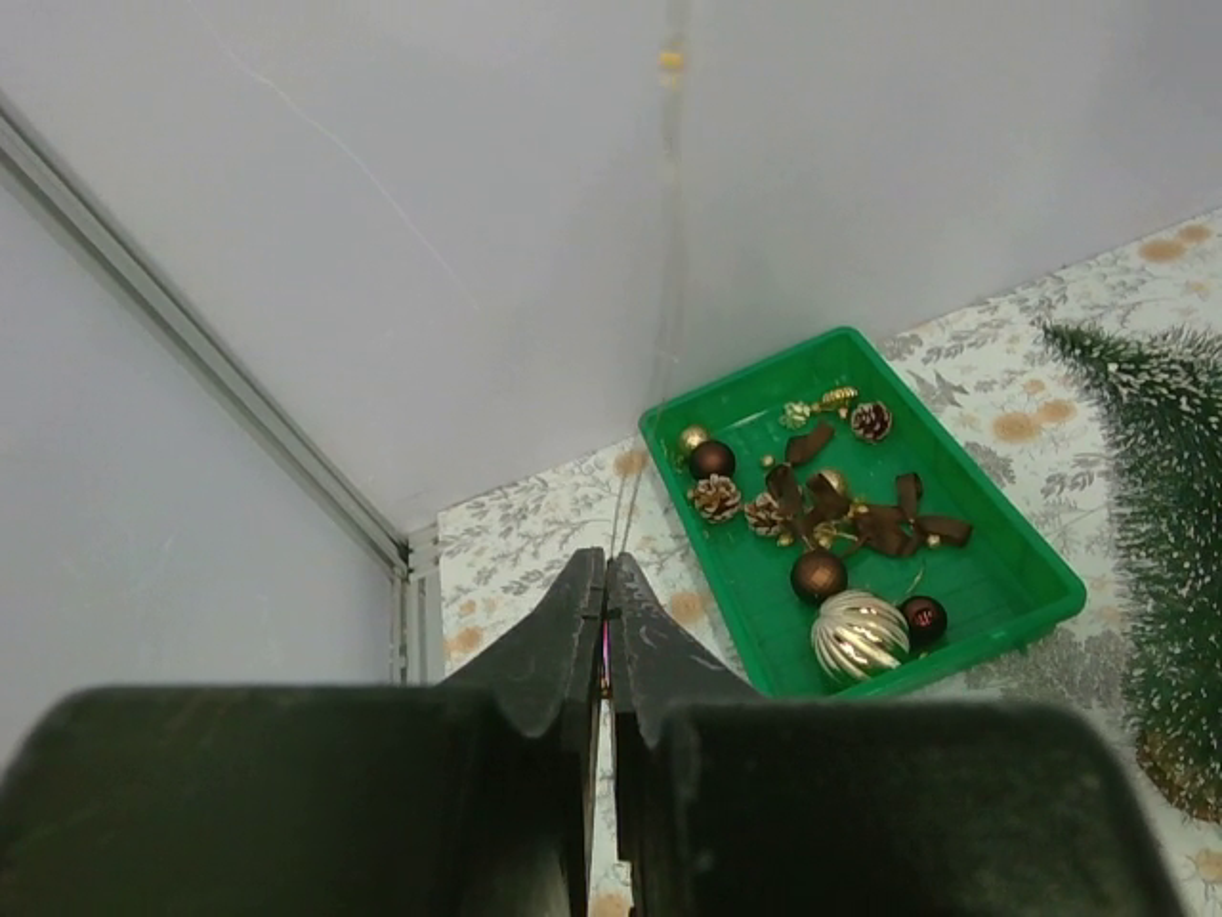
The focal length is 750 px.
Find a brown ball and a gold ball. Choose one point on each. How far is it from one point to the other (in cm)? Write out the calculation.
Brown ball: at (816, 577), depth ≈ 62.2 cm
Gold ball: at (694, 434), depth ≈ 78.2 cm
Difference across the image ≈ 15.2 cm
Depth difference = 78.2 − 62.2 = 16.0 cm
Distance = √(difference across the image² + depth difference²) = √(15.2² + 16.0²) = 22.1 cm
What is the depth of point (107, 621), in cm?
47.1
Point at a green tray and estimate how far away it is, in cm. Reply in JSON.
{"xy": [1003, 587], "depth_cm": 60.5}
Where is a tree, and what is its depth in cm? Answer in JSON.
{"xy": [1152, 386], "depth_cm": 28.4}
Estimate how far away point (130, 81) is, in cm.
51.7
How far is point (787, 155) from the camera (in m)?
0.66
